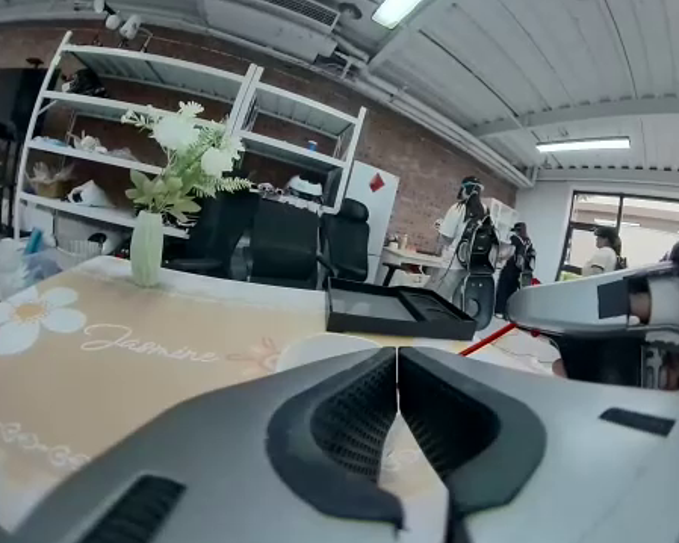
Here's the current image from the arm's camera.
Say how far the surface at (383,58) is from the brick wall near (425,179). (Unit: cm) A rough figure will do. Don't use digits. -> one hundred sixty-four centimetres
Which one's nearer, the brick wall near (425,179) or the surface at (342,31)? -> the surface at (342,31)
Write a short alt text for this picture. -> A wide-angle gripper view of a flower vase and a black tray on a table in a workshop-like room.
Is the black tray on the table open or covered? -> Open at the top
Distance of the surface at (206,236) relative to the surface at (342,31)? (Unit: cm) A rough figure will do. Don't use digits. -> two hundred thirty centimetres
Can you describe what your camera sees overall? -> I'm looking across a table with a tan and white floral cover, with my gripper's black-padded jaws in the foreground. On the table are a pale green vase of white flowers and a black tray, and another gripper-like device is at the right. Behind are metal shelves, black office chairs, a brick wall and a few people near a window.
